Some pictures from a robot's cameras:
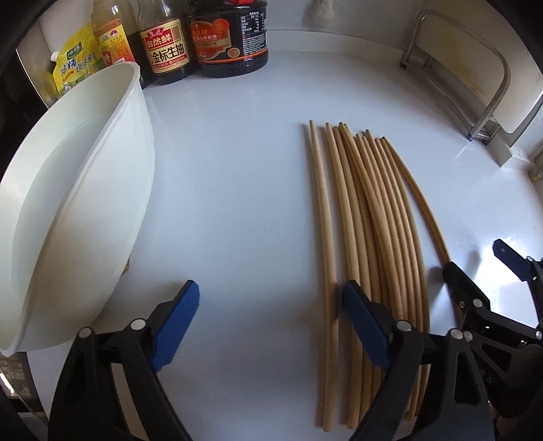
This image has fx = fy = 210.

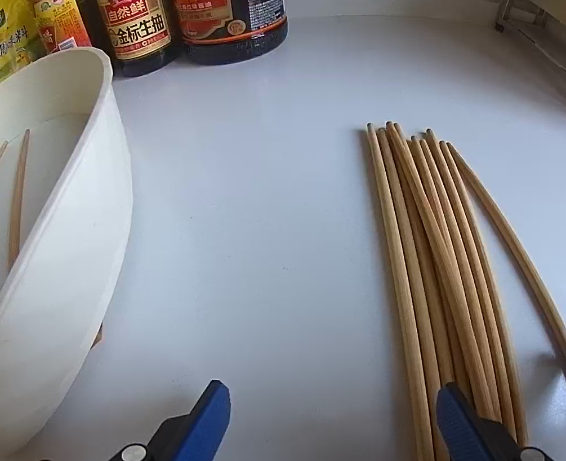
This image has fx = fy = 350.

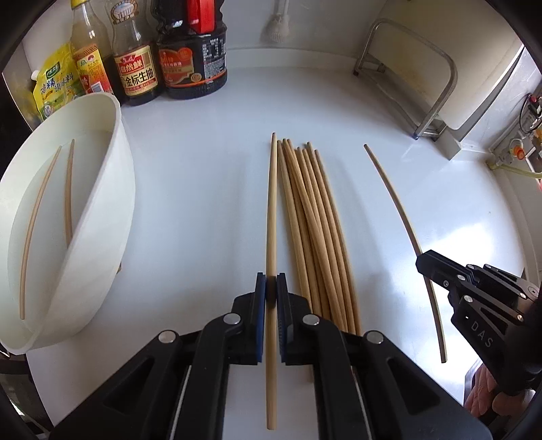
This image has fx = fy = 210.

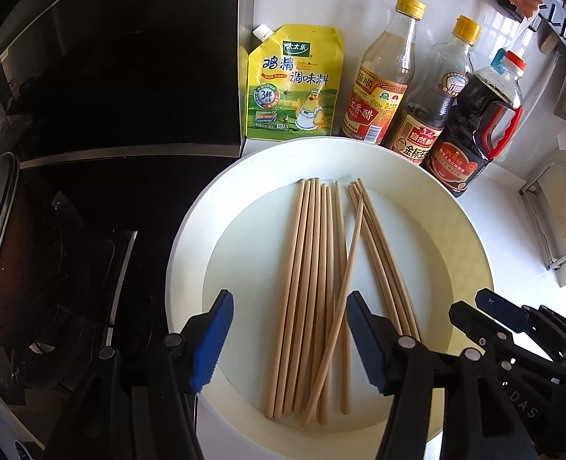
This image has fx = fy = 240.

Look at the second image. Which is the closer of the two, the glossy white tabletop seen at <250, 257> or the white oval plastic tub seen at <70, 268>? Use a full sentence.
Between the white oval plastic tub seen at <70, 268> and the glossy white tabletop seen at <250, 257>, the nearer to the camera turns out to be the white oval plastic tub.
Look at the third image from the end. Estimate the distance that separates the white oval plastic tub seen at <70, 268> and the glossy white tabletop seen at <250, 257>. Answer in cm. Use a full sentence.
The straight-line distance between the white oval plastic tub seen at <70, 268> and the glossy white tabletop seen at <250, 257> is 8.8 centimeters.
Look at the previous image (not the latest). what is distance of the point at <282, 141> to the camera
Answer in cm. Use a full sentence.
The z-distance from the camera to the point at <282, 141> is 22.0 centimeters.
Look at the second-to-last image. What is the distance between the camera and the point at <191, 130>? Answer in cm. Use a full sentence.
The depth of the point at <191, 130> is 21.8 centimeters.
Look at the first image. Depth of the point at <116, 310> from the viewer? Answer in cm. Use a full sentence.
The image puts the point at <116, 310> at a depth of 11.0 centimeters.
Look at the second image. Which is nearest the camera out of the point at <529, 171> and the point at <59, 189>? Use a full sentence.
Measured from the camera, the closer of the point at <529, 171> and the point at <59, 189> is the point at <59, 189>.
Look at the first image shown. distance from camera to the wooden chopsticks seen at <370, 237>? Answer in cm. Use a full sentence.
From the lens, the wooden chopsticks seen at <370, 237> are about 12.5 centimeters away.
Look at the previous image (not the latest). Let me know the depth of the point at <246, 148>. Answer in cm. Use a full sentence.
The point at <246, 148> sits 21.3 centimeters from the camera.
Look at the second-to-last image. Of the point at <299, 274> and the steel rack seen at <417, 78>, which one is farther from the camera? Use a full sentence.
When the steel rack seen at <417, 78> and the point at <299, 274> are compared by camera distance, the farther is the steel rack seen at <417, 78>.
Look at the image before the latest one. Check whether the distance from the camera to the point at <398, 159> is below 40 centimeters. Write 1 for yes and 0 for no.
1
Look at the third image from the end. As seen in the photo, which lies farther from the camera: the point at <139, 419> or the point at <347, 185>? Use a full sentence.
Comparing how far the point at <139, 419> and the point at <347, 185> are from the camera, the farther is the point at <347, 185>.
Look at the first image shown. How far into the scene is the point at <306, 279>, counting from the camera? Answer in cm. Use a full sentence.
The point at <306, 279> has a depth from the camera of 12.1 centimeters.
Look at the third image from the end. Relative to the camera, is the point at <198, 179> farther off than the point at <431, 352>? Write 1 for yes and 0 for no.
1
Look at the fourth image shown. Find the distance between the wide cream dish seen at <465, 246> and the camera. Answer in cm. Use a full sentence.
From where the picture was taken, the wide cream dish seen at <465, 246> is about 20.0 centimeters away.
